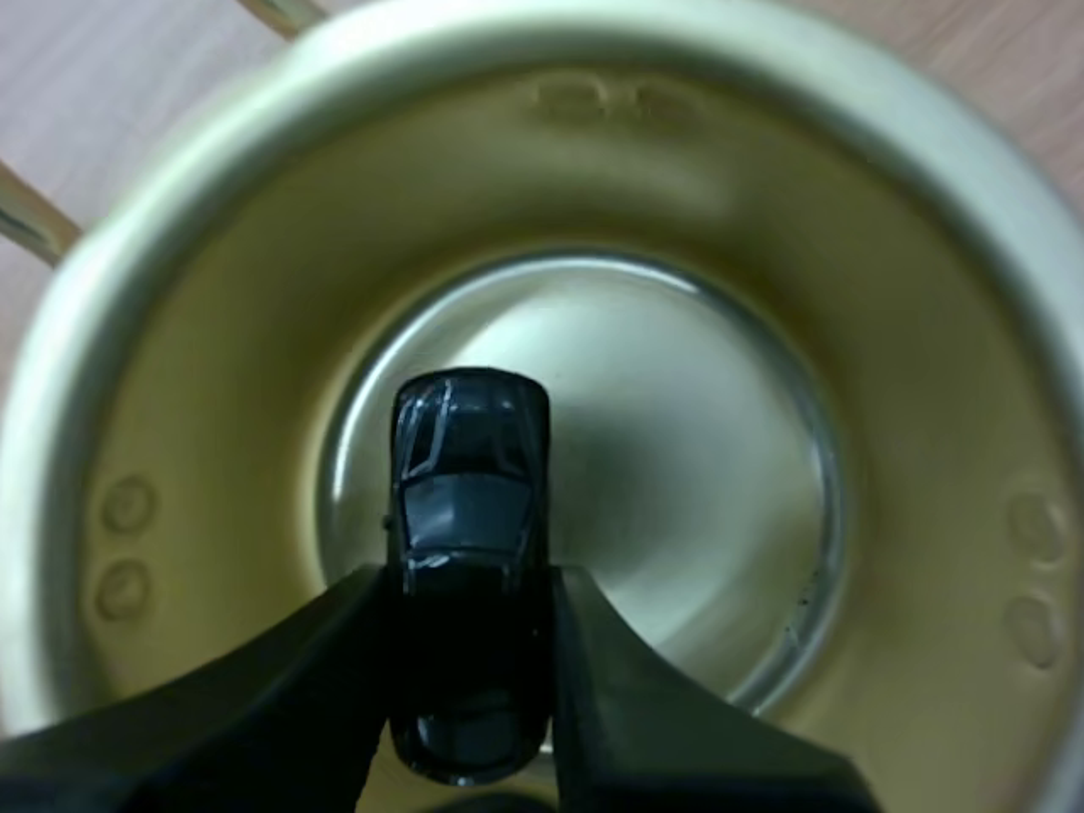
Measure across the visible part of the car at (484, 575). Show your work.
True size ≈ 2.5 cm
Edge pixels: (390, 577), (548, 575)
Size in the image = √((548 - 390)² + (577 - 575)²) = 158 px
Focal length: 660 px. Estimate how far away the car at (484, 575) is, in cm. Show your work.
Distance = focal length × true size / size in the image = 660 × 2.5 / 158 = 10.4 cm
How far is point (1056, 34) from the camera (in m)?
0.142
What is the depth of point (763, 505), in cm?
14.7
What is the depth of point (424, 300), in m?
0.153
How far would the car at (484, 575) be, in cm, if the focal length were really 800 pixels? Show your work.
Distance = focal length × true size / size in the image = 800 × 2.5 / 158 = 12.7 cm
